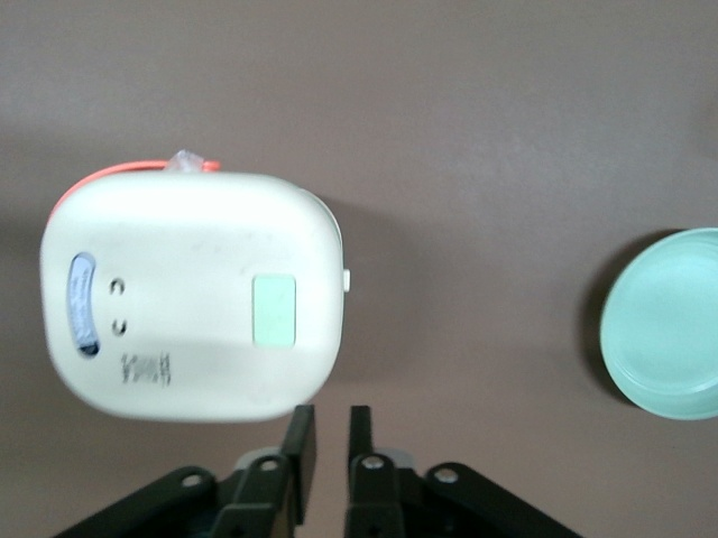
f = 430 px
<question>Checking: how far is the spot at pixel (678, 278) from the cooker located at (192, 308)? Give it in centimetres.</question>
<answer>46 cm</answer>
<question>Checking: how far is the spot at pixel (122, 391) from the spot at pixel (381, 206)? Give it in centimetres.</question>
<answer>28 cm</answer>
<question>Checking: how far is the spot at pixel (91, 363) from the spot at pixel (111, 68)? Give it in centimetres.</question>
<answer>30 cm</answer>
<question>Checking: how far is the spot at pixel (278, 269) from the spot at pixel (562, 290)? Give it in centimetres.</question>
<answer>32 cm</answer>
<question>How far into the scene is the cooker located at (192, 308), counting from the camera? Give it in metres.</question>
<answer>0.26 m</answer>
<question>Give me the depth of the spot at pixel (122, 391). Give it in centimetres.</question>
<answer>27 cm</answer>
